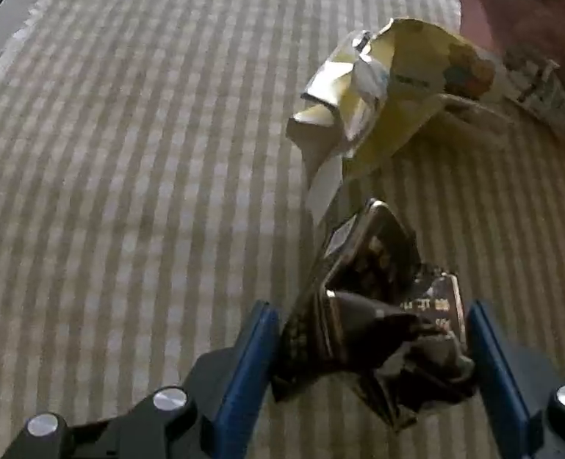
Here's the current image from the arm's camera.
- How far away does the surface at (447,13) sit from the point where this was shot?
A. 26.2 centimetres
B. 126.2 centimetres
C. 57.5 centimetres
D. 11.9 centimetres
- A
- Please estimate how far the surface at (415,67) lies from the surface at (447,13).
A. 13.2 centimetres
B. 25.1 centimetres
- A
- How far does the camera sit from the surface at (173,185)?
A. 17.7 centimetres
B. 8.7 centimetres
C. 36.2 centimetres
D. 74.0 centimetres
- A
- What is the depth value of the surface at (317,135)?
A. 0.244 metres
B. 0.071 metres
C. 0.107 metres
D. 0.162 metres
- D
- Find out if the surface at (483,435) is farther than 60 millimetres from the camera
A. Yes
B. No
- A
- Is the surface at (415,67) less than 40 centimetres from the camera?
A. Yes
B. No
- A
